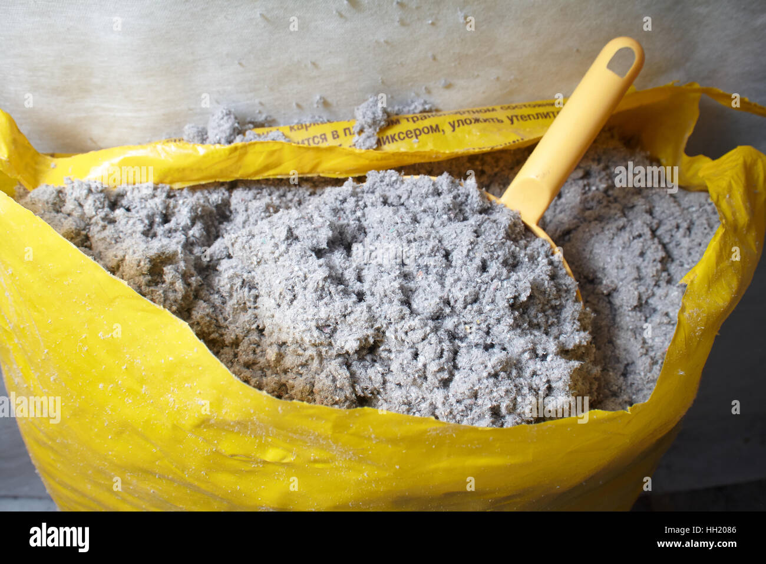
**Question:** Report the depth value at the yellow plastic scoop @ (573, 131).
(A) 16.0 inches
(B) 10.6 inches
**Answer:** A

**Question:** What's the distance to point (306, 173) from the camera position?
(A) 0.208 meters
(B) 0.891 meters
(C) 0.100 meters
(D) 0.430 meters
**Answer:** D

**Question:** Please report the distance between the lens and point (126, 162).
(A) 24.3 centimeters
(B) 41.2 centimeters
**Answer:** B

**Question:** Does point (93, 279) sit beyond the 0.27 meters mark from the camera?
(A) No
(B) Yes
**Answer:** B

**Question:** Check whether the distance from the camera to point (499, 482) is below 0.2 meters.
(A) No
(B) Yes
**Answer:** A

